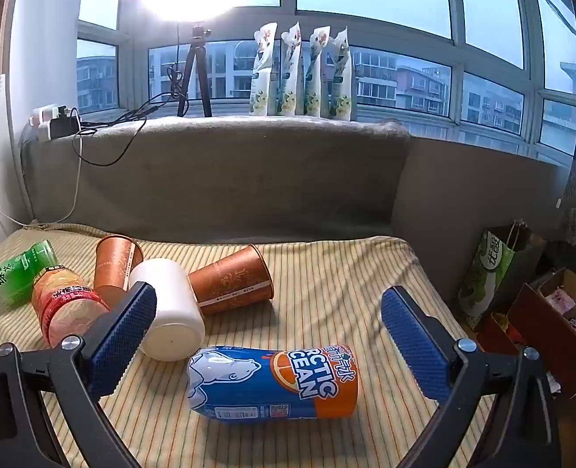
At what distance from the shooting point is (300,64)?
0.501 meters

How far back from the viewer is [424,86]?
1087 mm

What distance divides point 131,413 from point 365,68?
4.501 ft

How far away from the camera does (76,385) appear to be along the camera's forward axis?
0.044 metres

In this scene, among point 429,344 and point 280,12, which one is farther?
point 280,12

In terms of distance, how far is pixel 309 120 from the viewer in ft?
1.383

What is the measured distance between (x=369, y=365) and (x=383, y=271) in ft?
0.535

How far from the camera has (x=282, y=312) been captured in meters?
0.312

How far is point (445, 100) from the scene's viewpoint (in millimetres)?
1114

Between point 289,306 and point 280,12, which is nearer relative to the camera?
point 289,306

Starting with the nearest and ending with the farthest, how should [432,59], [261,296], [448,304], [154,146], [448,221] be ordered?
1. [261,296]
2. [154,146]
3. [448,221]
4. [448,304]
5. [432,59]

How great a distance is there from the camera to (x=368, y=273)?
369 mm

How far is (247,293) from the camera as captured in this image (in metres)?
0.288

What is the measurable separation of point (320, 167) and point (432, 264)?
0.363 metres

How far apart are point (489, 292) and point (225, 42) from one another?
1.308 m

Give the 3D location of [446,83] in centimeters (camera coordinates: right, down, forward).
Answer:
(84.5, -75.2, 106.7)

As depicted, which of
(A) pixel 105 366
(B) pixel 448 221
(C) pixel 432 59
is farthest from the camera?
(C) pixel 432 59

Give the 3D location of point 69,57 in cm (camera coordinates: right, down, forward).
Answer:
(-65.9, -52.4, 48.3)

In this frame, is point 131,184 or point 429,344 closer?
point 429,344

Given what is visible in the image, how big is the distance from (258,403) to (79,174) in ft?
1.673

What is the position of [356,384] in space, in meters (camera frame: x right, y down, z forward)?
(0.050, 0.108, 0.168)

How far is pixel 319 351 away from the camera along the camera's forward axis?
0.643ft

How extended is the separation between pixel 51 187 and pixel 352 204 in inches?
24.98
